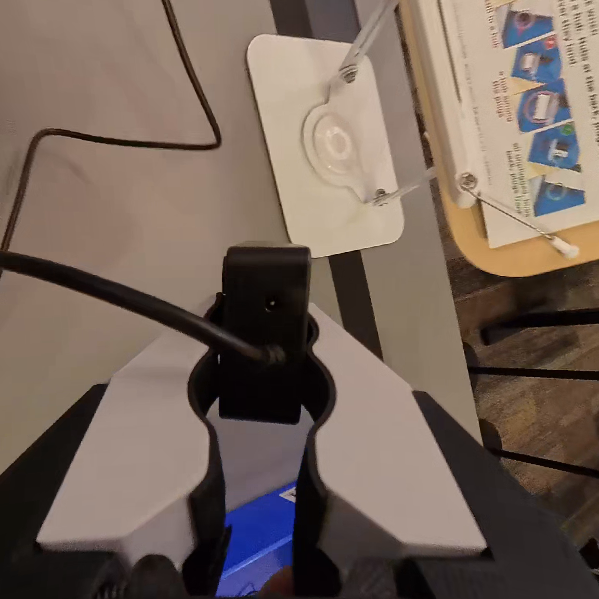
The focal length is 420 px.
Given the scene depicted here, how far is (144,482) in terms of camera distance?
6.6 centimetres

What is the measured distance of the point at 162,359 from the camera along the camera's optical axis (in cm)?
9.8

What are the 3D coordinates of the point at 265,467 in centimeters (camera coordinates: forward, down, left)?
(39.2, 16.8, 3.7)

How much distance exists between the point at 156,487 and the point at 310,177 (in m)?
0.428

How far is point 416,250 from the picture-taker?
1.791 ft

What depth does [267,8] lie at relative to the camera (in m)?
0.465

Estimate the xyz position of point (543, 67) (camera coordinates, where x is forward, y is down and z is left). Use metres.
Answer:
(0.317, -0.150, -0.158)

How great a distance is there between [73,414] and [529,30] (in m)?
0.366

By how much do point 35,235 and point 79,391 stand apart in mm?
126

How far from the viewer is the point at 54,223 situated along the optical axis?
32.0 cm

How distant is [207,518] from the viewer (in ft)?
0.220

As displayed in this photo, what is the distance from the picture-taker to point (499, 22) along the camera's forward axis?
0.319 meters

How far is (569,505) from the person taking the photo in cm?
215.0

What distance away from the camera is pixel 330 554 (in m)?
0.071

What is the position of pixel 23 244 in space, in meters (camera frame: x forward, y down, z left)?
(0.306, -0.040, 0.213)
